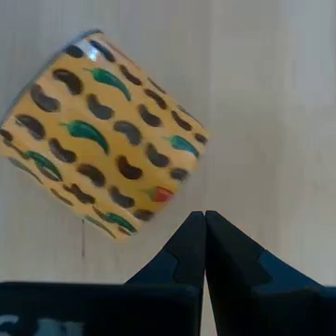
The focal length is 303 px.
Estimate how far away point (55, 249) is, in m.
0.15
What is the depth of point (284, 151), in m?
0.19
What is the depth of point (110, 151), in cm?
9.8
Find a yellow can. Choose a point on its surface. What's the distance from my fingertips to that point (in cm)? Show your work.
Where the fingertips would meet: pixel (201, 223), depth: about 11.0 cm
Yellow can: pixel (101, 148), depth: about 9.7 cm
Forward = object depth - fingertip depth = 9.7 - 11.0 = -1.3 cm
Right of the fingertips: about -3.3 cm
Down from the fingertips: about -2.6 cm
Distance = sqrt(forward^2 + right^2 + down^2) = sqrt((-1.3)^2 + (-3.3)^2 + (-2.6)^2) = 4.4 cm
